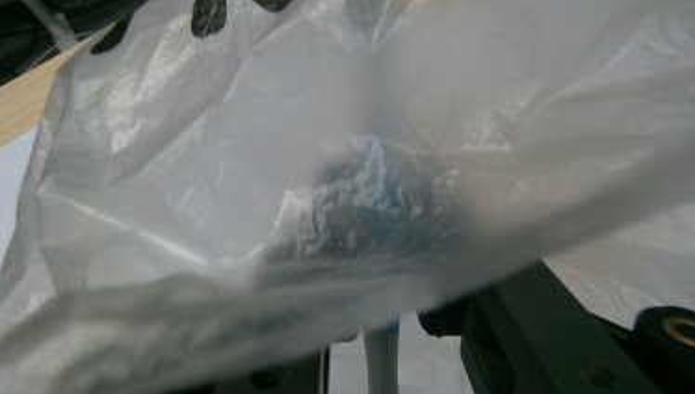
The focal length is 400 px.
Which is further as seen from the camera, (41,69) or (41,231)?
(41,69)

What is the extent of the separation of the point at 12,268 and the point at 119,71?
13.1 centimetres

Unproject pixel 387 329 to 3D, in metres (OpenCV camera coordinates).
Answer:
(0.009, 0.029, 0.088)

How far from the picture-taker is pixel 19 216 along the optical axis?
0.771 feet

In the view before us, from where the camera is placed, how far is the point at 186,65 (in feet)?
0.833

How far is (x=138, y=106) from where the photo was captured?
0.249 m

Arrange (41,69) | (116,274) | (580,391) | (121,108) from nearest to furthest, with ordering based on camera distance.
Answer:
(580,391) → (116,274) → (121,108) → (41,69)

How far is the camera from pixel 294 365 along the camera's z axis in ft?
0.163

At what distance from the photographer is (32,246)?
8.48 inches

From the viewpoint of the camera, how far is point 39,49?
134.0 centimetres

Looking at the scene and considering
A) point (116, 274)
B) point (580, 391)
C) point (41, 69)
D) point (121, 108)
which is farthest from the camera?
point (41, 69)

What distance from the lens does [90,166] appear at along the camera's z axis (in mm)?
235

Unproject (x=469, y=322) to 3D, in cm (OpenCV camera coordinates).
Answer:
(2.2, 2.2, 7.2)

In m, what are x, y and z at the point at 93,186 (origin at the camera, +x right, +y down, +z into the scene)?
(-0.143, -0.006, 0.226)

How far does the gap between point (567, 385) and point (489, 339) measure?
0.017 meters

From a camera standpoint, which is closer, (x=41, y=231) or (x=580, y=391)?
(x=580, y=391)

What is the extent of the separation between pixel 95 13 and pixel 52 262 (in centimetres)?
155.5

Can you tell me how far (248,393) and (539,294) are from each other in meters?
0.044

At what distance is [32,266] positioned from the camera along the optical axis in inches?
8.26

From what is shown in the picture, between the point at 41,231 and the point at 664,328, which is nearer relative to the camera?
the point at 664,328

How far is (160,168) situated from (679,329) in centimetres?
22.8

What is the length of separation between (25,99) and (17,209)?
0.113 metres

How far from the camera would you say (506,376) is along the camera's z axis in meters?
0.058
